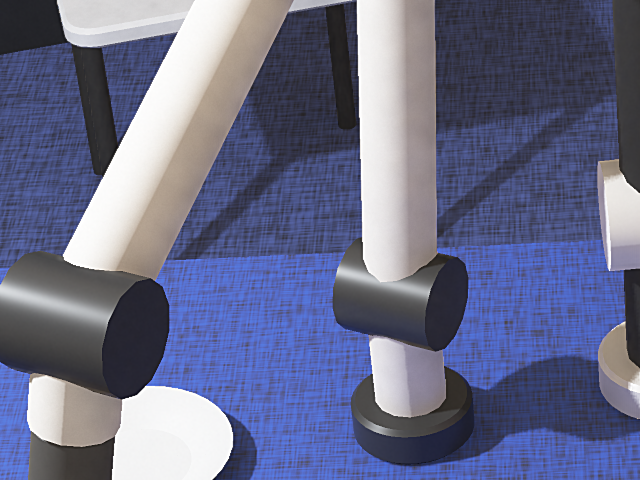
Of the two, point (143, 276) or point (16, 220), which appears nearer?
point (143, 276)

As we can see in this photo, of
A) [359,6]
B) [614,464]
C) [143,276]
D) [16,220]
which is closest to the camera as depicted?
[143,276]

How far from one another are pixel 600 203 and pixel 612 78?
198.2 centimetres

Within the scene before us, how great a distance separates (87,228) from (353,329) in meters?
0.494

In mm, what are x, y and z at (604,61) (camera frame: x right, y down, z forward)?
(444, -279, 4089)

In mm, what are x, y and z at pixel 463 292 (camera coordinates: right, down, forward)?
(113, 42, 2071)

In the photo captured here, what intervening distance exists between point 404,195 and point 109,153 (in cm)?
154.1

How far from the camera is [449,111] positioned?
13.160ft

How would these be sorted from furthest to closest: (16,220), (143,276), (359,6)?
(16,220), (359,6), (143,276)

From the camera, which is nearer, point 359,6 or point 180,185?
point 180,185

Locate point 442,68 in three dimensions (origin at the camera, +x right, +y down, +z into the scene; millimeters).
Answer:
(193, -270, 4120)

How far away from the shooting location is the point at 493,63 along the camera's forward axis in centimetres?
411.7

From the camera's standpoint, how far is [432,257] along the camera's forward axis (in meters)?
2.035

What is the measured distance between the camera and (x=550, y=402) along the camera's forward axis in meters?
2.153

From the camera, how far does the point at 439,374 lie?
209.3 centimetres

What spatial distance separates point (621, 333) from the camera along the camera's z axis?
216.3cm

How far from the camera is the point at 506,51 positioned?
4.143 meters

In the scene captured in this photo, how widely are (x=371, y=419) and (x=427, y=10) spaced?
0.356 meters

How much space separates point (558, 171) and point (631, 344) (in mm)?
1735

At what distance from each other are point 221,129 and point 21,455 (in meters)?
0.584

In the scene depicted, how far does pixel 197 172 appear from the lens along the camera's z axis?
165.1cm

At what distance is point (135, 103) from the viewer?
412.4cm

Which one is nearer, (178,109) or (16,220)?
(178,109)
